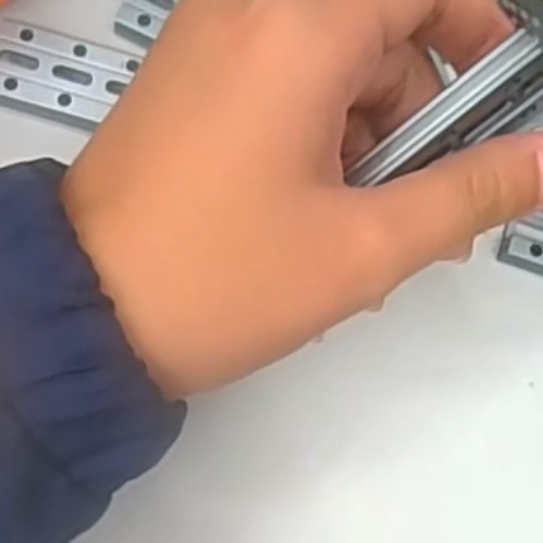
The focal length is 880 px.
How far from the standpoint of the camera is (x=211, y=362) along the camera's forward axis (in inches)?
6.67

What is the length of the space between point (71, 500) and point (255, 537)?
0.083 m

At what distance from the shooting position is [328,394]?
0.254m

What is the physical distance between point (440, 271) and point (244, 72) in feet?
0.392

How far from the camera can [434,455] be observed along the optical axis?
258 millimetres

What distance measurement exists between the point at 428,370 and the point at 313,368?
0.035 m

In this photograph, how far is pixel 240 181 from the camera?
167 millimetres

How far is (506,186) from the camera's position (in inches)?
7.72

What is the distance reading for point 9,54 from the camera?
10.11 inches

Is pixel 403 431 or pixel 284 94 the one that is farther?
pixel 403 431

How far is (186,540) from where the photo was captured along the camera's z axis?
9.34 inches

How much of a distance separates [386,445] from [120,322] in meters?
0.118

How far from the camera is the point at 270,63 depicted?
16.7 centimetres

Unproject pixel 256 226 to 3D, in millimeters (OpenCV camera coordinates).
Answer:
(-3, -8, 168)

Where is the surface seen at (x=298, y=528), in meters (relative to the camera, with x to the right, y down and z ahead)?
(0.008, 0.073, 0.245)

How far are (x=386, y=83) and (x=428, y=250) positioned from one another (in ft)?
0.150

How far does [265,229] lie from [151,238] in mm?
22

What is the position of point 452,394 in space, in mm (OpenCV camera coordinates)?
(53, 36, 262)

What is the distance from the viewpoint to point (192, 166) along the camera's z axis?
167 millimetres

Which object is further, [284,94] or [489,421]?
[489,421]
